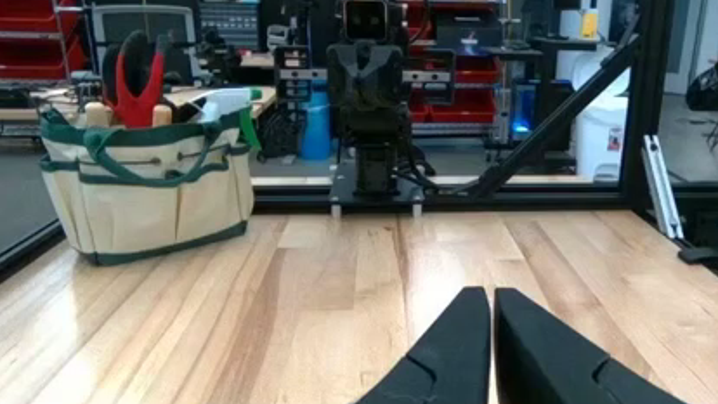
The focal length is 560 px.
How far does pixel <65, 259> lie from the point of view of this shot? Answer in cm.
64.4 cm or so.
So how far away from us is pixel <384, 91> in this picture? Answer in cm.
Roughly 56.5 cm.
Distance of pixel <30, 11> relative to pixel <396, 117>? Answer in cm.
464.5 cm
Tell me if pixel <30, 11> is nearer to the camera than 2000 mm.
no
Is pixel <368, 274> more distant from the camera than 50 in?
no
